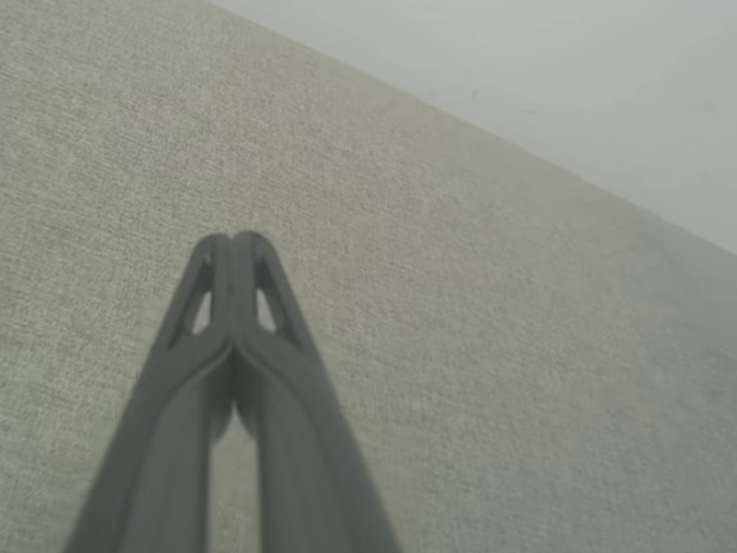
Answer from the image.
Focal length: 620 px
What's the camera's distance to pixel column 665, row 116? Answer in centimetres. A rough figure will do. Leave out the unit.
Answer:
73
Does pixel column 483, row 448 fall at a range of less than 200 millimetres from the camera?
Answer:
no
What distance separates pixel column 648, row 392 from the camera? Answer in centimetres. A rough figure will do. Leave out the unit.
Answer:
34
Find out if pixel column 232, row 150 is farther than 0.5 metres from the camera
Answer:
no
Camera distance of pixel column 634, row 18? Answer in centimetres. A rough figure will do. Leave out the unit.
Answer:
64
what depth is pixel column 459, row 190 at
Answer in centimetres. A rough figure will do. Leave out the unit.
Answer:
38
